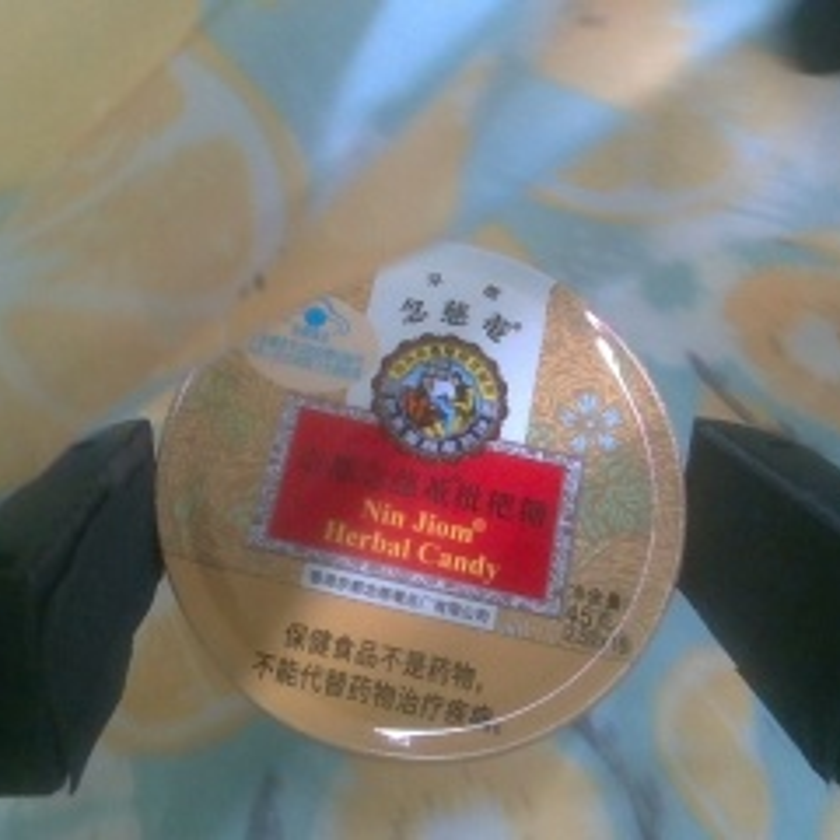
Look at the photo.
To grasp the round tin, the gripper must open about 5.7 centimeters.
